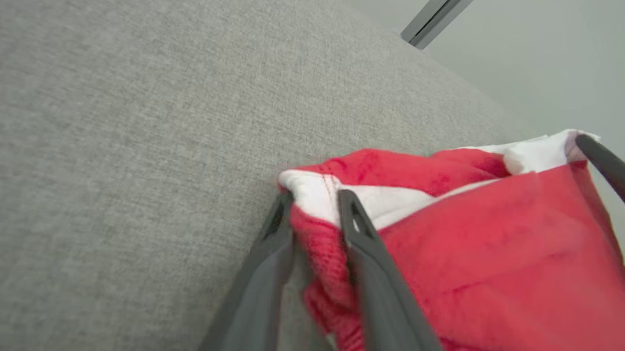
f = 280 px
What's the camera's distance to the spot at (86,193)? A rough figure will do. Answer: 8 cm, roughly.
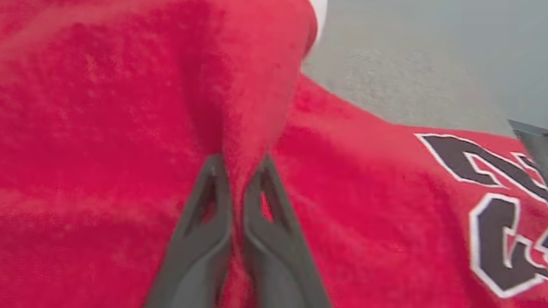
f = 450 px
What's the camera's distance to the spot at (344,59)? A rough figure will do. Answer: 33 cm, roughly.
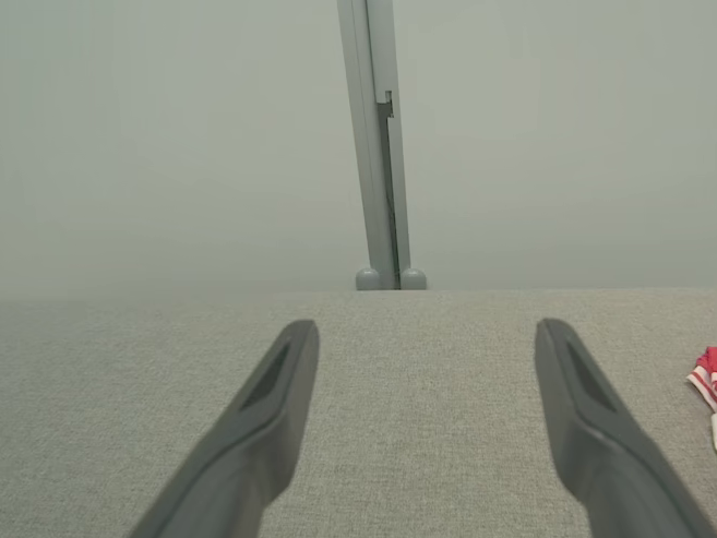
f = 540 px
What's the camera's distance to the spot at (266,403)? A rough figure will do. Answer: 8 cm, roughly.
